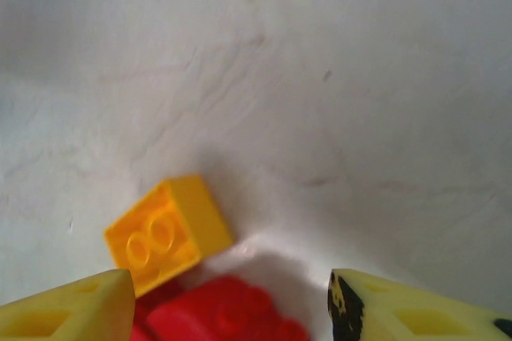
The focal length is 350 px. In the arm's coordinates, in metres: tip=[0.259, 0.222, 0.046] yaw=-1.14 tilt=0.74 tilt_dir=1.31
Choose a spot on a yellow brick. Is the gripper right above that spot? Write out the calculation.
Yellow brick: at (168, 230)
Where the gripper would land: (289, 254)
Gap right in the picture ≈ -0.040 m
Gap up in the picture ≈ 0.007 m
Picture right, in the arm's axes = (cos(yaw), sin(yaw)) = (cos(-1.14), sin(-1.14)) = (0.418, -0.909)
Picture up, in the arm's axes = (-sin(yaw), cos(yaw)) = (0.909, 0.418)
Move = gap right × picture right + gap up × picture up = -0.040 × (0.418, -0.909) + 0.007 × (0.909, 0.418) = (-0.010, 0.039) m
Target = tip + move = (0.259, 0.222) + (-0.010, 0.039) = (0.249, 0.261) m
Distance to move = √((-0.010)² + 0.039²) = 0.040 m
Lined up (within 0.02 m)? 0.040 ≥ 0.02, so no
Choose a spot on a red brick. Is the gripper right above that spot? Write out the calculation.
Red brick: at (229, 324)
Where the gripper would land: (289, 254)
Gap right in the picture ≈ -0.010 m
Gap up in the picture ≈ -0.019 m
Picture right, in the arm's axes = (cos(yaw), sin(yaw)) = (cos(-1.14), sin(-1.14)) = (0.418, -0.909)
Picture up, in the arm's axes = (-sin(yaw), cos(yaw)) = (0.909, 0.418)
Move = gap right × picture right + gap up × picture up = -0.010 × (0.418, -0.909) + (-0.019) × (0.909, 0.418) = (-0.021, 0.001) m
Target = tip + move = (0.259, 0.222) + (-0.021, 0.001) = (0.238, 0.223) m
Distance to move = √((-0.021)² + 0.001²) = 0.021 m
Lined up (within 0.02 m)? 0.021 ≥ 0.02, so no
